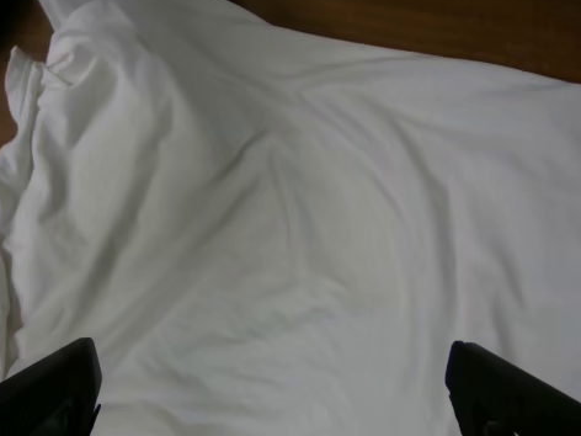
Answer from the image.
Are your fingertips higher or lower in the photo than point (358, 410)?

In the photo, the fingertips appear higher than point (358, 410).

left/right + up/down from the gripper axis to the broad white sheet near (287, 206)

It's 3 millimeters right and 73 millimeters down.

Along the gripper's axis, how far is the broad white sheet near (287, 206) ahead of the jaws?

Still 258 millimeters.

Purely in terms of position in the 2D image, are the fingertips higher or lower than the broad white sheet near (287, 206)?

In the 2D image, the fingertips appear lower than the broad white sheet near (287, 206).

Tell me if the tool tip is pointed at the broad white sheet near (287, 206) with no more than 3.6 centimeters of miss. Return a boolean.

False

